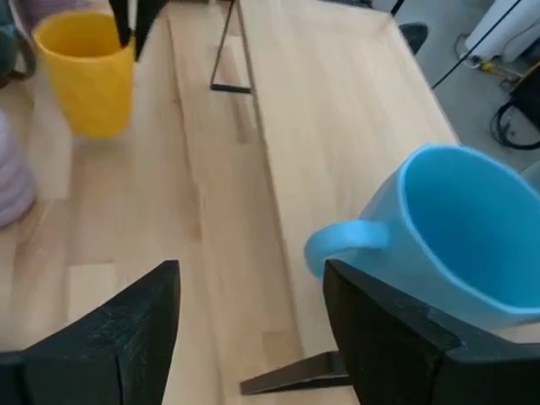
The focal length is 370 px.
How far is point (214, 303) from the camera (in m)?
0.373
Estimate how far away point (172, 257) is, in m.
0.389
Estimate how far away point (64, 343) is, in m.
0.060
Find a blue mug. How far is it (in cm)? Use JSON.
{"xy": [457, 236], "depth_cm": 21.8}
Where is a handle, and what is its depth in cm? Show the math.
Pixel: (360, 234)
Edges: (307, 259), (383, 224)
Apparent span = √((383 - 307)² + (259 - 224)²) = 84 px
Actual span ≈ 3.8 cm
Depth = focal length × actual span / apparent span = 370 × 3.8 / 84 = 16.7 cm
